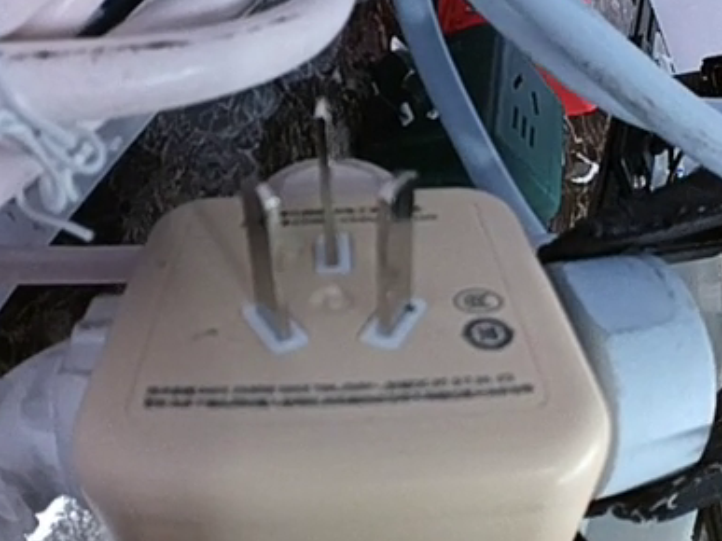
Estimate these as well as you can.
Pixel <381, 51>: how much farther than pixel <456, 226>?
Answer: 16.1cm
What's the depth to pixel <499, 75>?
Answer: 20.0cm
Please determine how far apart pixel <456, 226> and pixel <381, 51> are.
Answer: 18.0cm
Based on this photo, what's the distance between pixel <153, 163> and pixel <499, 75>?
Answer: 11.3cm
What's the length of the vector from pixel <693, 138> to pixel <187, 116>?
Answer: 14.0cm
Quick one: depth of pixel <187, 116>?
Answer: 17.4cm
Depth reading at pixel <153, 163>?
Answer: 16.5cm
